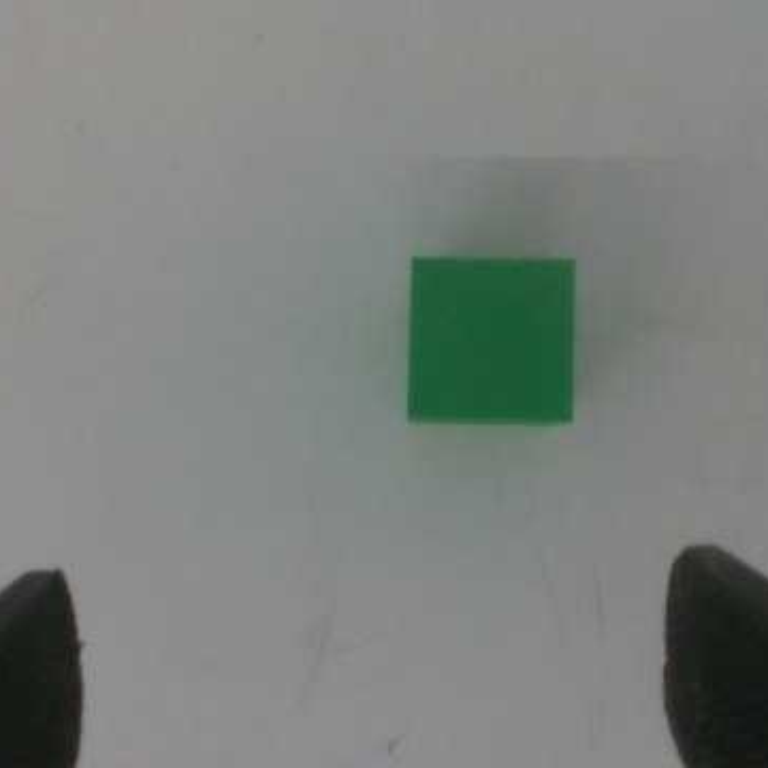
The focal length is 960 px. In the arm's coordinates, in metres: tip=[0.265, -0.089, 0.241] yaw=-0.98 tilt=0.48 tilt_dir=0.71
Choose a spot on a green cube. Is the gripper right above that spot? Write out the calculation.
Green cube: at (493, 338)
Spot straight below the gripper: (418, 529)
Offset right in the image: about 0.025 m
Offset up in the image: about 0.058 m
Image right, in the arm's axes = (cos(yaw), sin(yaw)) = (cos(-0.98), sin(-0.98)) = (0.557, -0.830)
Image up, in the arm's axes = (-sin(yaw), cos(yaw)) = (0.830, 0.557)
Move = offset right * image right + offset up * image up = 0.025 * (0.557, -0.830) + 0.058 * (0.830, 0.557) = (0.062, 0.012) m
Target = tip + move = (0.265, -0.089) + (0.062, 0.012) = (0.327, -0.077) m
Distance to move = sqrt(0.062^2 + 0.012^2) = 0.063 m
Lined up (within 0.02 m)? 0.063 >= 0.02, so no
